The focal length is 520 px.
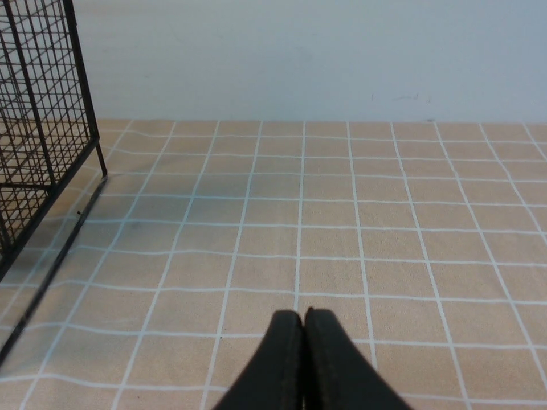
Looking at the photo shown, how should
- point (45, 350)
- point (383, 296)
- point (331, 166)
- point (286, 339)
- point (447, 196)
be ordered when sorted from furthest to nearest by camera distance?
1. point (331, 166)
2. point (447, 196)
3. point (383, 296)
4. point (45, 350)
5. point (286, 339)

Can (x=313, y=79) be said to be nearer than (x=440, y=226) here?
No

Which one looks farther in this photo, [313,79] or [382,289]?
[313,79]

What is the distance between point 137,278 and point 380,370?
182mm

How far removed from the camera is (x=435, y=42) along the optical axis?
1.726 ft

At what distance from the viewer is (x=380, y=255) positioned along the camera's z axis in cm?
39.3

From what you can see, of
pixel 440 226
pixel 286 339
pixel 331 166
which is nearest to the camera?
pixel 286 339

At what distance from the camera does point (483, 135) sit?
55.7cm

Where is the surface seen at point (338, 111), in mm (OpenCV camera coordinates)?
(73, -104, 578)

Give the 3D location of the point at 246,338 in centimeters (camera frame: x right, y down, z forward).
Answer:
(-1.7, 8.5, 32.6)

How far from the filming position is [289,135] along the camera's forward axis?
0.565 meters

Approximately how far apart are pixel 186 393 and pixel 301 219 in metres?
0.185

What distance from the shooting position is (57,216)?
43.9cm

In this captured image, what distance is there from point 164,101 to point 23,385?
14.06 inches

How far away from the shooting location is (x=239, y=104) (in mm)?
578

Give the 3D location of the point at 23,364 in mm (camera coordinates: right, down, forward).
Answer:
(-149, 95, 311)

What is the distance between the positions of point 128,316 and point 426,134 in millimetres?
373

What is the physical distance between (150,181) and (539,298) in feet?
1.108

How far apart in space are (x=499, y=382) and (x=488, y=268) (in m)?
0.104

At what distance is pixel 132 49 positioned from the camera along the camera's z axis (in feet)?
1.797

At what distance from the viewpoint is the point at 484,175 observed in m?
0.491

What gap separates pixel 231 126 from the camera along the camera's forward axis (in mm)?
585

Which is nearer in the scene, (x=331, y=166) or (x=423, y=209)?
(x=423, y=209)
